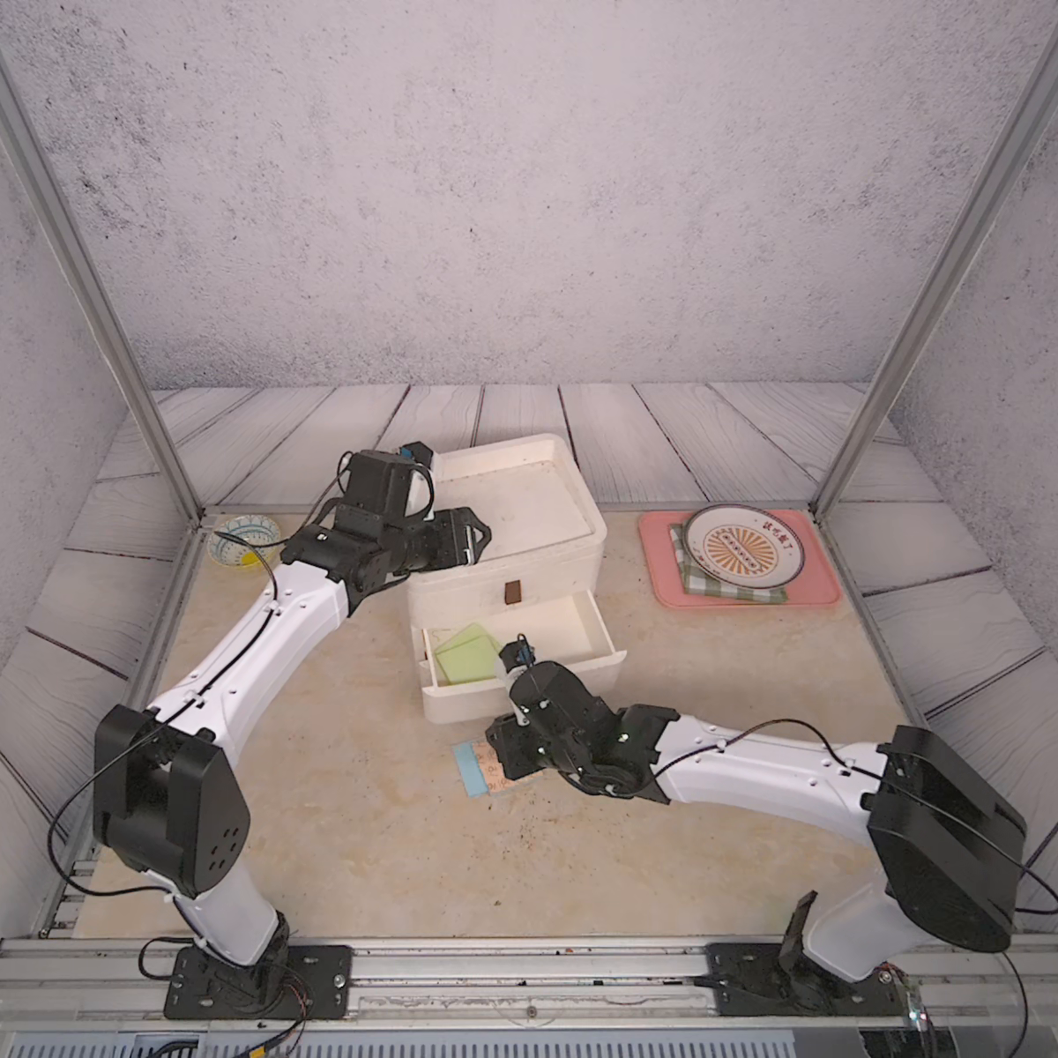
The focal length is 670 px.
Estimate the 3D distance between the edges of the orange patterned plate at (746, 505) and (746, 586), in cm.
16.6
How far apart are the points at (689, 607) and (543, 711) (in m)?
0.546
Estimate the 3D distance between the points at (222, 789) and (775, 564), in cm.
96.8
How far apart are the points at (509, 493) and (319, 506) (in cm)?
35.4
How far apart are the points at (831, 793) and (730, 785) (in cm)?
8.2
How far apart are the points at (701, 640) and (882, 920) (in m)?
0.551
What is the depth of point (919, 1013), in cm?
71.9
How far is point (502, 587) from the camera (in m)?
0.857
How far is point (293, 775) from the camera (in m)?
0.915
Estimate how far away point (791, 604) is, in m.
1.086
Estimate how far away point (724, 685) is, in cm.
100.7
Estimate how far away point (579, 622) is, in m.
0.973
